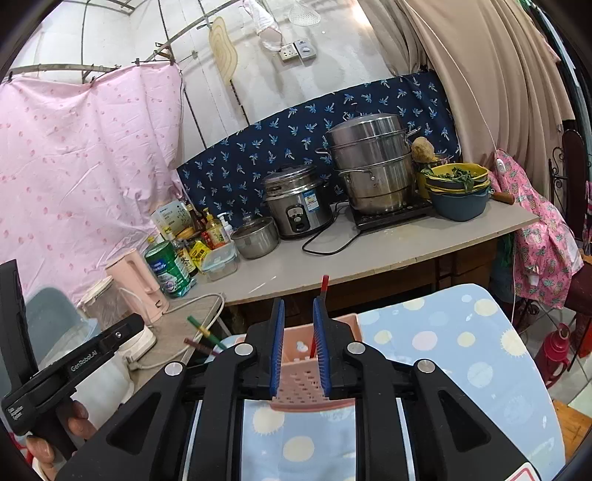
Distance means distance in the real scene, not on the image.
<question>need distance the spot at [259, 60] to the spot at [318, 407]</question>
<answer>around 139.9 cm</answer>
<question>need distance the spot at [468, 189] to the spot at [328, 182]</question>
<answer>around 67.7 cm</answer>
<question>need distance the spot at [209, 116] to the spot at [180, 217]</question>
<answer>around 58.7 cm</answer>
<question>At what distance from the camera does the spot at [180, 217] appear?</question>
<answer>around 110.5 cm</answer>
